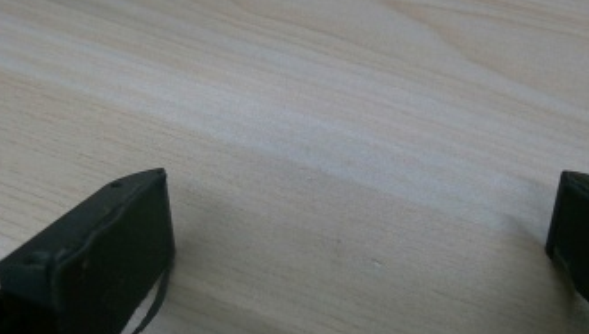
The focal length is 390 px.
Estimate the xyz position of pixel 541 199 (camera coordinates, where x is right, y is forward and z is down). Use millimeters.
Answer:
(66, 99, 9)

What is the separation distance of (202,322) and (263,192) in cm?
3.5

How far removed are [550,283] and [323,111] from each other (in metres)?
0.074

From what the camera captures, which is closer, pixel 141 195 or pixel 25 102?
pixel 141 195

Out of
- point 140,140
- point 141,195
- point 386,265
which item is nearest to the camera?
point 141,195

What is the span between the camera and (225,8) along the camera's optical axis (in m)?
0.137

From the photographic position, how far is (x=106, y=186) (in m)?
0.074

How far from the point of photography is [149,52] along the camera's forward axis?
0.130 meters

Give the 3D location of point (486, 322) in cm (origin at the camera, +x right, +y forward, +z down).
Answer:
(4.5, 8.8, 3.6)

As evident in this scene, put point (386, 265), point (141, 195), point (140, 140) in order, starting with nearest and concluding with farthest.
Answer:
point (141, 195), point (386, 265), point (140, 140)

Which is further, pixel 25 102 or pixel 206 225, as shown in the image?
pixel 25 102

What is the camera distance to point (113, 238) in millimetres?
64

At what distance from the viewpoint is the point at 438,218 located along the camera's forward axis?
9.9cm

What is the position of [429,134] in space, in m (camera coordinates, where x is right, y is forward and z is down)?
(0.039, 0.110, -0.009)

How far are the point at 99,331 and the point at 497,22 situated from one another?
0.459 ft

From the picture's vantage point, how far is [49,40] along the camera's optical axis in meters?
0.136

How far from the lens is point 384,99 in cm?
11.6

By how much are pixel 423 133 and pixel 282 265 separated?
5.5 cm

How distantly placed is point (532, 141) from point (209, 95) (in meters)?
0.097

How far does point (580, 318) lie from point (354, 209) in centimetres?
5.9

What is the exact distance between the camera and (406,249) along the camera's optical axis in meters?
0.097

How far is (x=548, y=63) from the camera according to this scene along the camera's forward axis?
0.118 meters
